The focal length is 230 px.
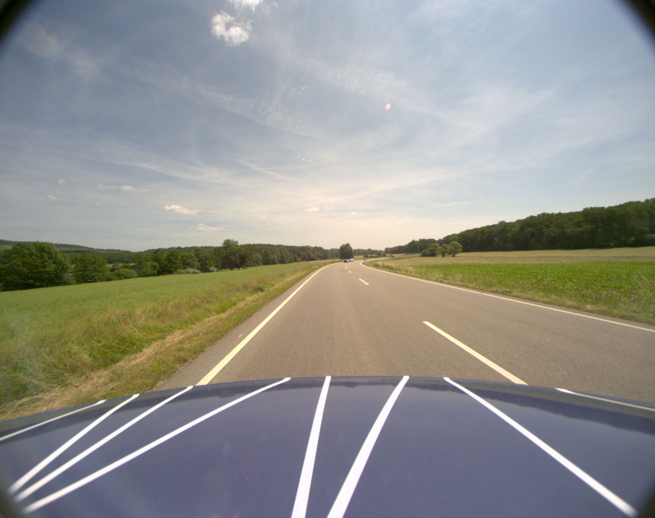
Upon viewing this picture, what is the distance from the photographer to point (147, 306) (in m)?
10.8

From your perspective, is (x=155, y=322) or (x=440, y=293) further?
(x=440, y=293)

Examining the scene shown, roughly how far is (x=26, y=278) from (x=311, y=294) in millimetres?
110773

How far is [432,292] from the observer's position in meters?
10.7

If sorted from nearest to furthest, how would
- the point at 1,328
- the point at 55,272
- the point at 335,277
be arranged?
the point at 1,328 < the point at 335,277 < the point at 55,272

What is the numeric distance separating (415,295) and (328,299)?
3.98 meters

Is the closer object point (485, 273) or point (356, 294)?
point (356, 294)

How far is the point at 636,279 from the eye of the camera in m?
18.5

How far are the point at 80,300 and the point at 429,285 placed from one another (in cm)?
2278

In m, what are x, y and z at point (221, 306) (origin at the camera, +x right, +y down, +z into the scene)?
(-4.15, 1.75, 8.93)

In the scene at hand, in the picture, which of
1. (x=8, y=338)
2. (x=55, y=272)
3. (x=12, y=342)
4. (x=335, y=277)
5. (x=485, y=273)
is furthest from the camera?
(x=55, y=272)

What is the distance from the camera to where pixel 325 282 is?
16.1m

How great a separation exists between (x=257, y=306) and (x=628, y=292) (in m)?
23.6

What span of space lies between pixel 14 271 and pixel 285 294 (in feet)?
355

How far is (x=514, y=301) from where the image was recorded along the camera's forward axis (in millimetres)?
8185

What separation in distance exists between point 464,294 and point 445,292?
82 cm

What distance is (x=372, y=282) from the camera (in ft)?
51.9

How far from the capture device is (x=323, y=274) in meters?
24.3

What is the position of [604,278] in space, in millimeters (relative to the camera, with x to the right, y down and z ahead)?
(25106, 1508, 20927)

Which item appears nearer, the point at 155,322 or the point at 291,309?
the point at 291,309

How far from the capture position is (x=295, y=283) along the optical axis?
603 inches

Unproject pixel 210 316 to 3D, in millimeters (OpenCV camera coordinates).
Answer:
(-4254, 1956, 8258)

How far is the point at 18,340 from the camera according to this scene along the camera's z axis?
634 centimetres
